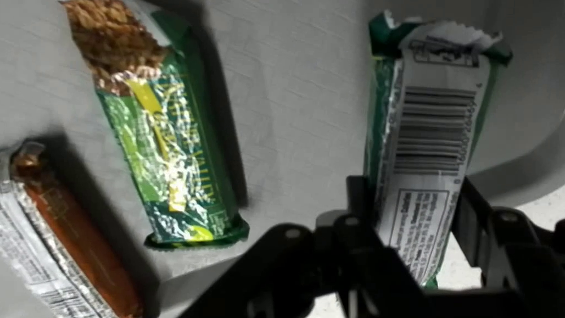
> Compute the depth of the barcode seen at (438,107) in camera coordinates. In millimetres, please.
roughly 130mm
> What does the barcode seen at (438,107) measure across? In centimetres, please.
roughly 2.4cm
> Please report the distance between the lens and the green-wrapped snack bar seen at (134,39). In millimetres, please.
roughly 161mm
